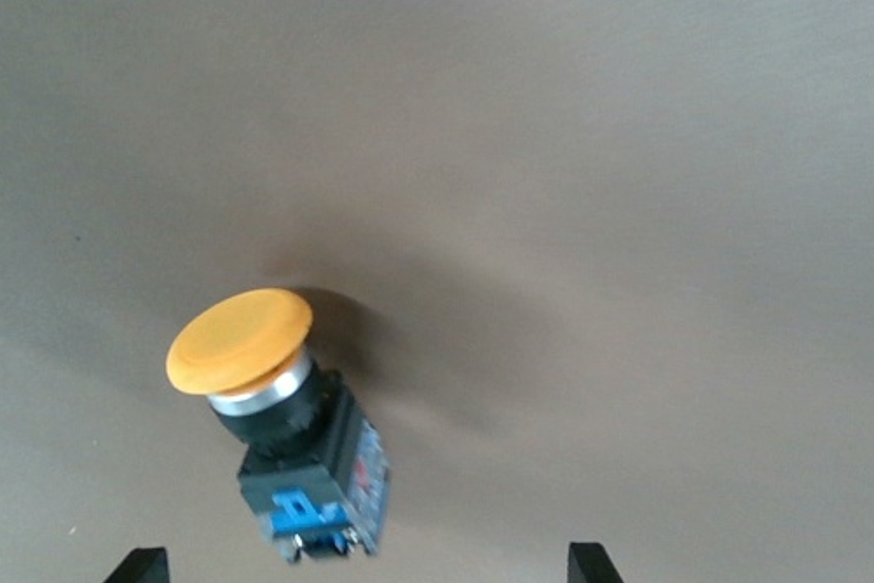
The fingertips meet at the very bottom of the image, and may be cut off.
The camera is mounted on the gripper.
What is the depth value of the yellow-capped button in centimetres? A rough figure will do.
Answer:
17cm
What's the lateral misalignment of the yellow-capped button relative to the jaws in centimetres? A rough figure will do.
Answer:
3cm left
Point the gripper at the yellow-capped button: going by the camera picture, up or down?
Answer:
Up
